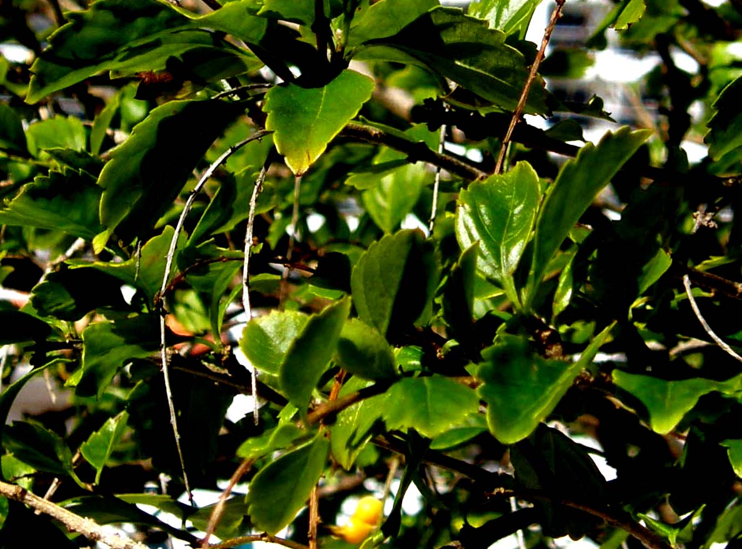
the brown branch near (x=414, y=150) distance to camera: 37.2 centimetres.
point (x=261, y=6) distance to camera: 31.9 centimetres.
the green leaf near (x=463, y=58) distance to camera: 32.2 centimetres.
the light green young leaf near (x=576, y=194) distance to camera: 30.3 centimetres.
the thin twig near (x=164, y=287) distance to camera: 34.1 centimetres.
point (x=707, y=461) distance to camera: 36.5 centimetres.
